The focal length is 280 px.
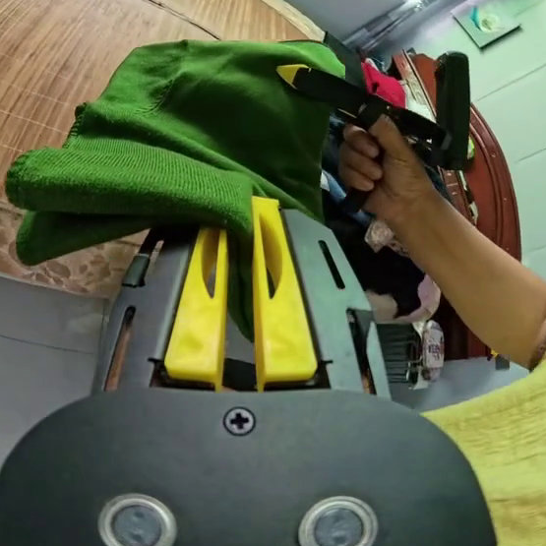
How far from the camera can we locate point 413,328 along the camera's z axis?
0.914 metres

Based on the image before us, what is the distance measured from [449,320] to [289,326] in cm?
112.9

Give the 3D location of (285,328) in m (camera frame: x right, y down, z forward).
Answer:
(0.004, 0.015, 0.078)

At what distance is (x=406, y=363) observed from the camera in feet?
2.932

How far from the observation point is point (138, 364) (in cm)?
6.5

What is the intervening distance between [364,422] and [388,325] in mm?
1001

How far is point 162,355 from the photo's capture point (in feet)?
0.223

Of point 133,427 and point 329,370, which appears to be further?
point 329,370

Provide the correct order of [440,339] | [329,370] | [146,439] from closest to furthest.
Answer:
[146,439]
[329,370]
[440,339]

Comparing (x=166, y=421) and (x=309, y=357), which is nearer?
(x=166, y=421)

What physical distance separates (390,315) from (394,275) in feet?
0.641

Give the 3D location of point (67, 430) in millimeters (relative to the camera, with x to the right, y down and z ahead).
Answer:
(-41, 37, 45)

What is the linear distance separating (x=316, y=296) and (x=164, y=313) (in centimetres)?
4.4

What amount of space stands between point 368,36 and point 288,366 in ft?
6.965

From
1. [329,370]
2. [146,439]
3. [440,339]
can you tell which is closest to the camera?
[146,439]

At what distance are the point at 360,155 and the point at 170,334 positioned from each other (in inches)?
9.17

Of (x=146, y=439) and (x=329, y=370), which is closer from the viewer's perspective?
(x=146, y=439)

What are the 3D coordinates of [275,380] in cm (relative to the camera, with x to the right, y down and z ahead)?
(0.1, 2.7, 7.0)

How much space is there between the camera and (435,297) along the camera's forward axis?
0.856m

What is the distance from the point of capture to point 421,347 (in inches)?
34.46

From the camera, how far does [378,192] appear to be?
0.263 meters

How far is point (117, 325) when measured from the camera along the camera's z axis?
0.234 ft

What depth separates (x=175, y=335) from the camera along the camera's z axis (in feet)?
0.237
